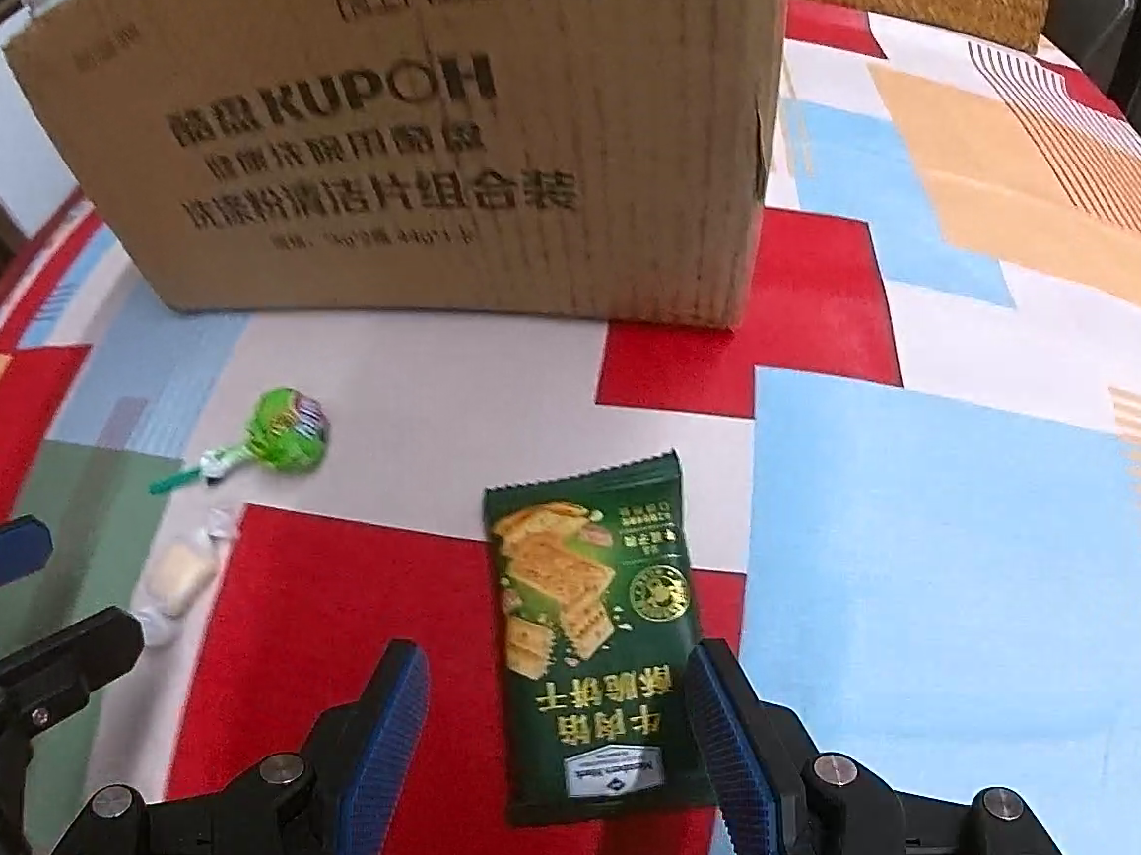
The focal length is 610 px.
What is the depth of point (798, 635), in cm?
14.1
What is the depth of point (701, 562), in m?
0.15
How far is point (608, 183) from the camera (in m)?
0.14
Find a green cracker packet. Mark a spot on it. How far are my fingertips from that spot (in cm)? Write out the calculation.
Where the fingertips would meet: at (561, 655), depth ≈ 12.9 cm
Green cracker packet: at (599, 621), depth ≈ 13.9 cm
Ahead = object depth - fingertip depth = 13.9 - 12.9 = 1.0 cm
Right of the fingertips ≈ 0.9 cm
Down from the fingertips ≈ -0.6 cm
Distance = √(ahead² + right² + down²) = √(1.0² + 0.9² + (-0.6)²) = 1.5 cm
